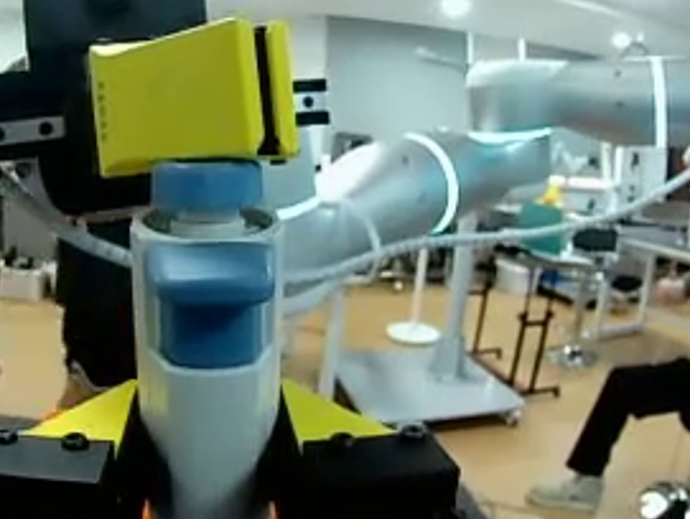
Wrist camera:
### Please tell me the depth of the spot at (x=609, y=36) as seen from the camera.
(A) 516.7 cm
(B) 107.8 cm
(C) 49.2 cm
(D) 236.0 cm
(A)

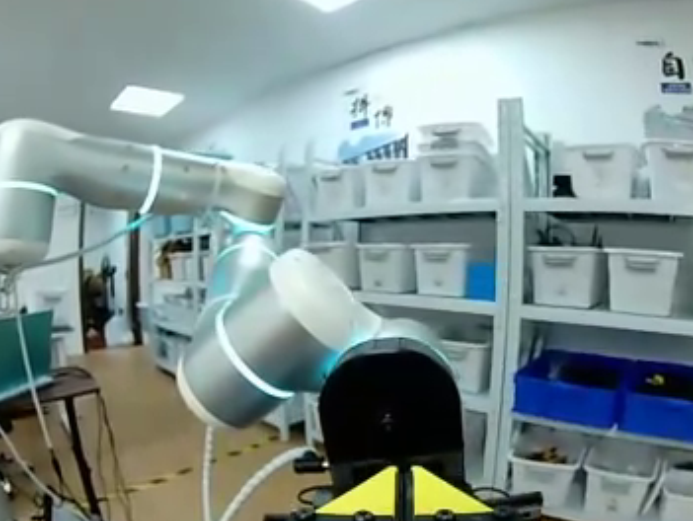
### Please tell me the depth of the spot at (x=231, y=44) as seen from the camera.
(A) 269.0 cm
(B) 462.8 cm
(A)

